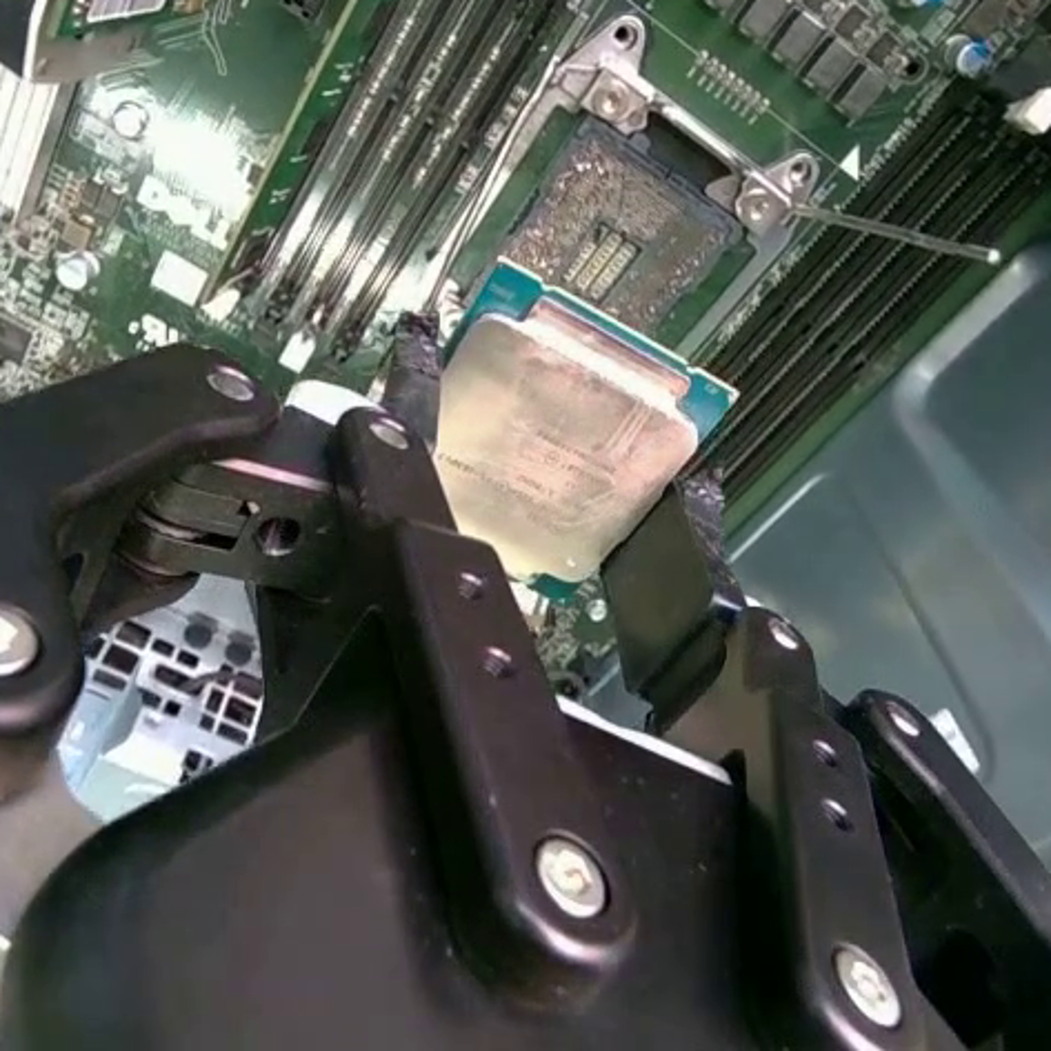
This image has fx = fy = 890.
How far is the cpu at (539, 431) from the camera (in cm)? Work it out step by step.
Actual size ≈ 4.2 cm
Edges: (441, 373), (653, 499)
Size in the image = sqrt((653 - 441)^2 + (499 - 373)^2) = 247 px
Depth = focal length * actual size / size in the image = 890 * 4.2 / 247 = 15.1 cm
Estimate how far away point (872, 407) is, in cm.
25.7
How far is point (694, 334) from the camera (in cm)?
24.6
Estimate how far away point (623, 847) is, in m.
0.076
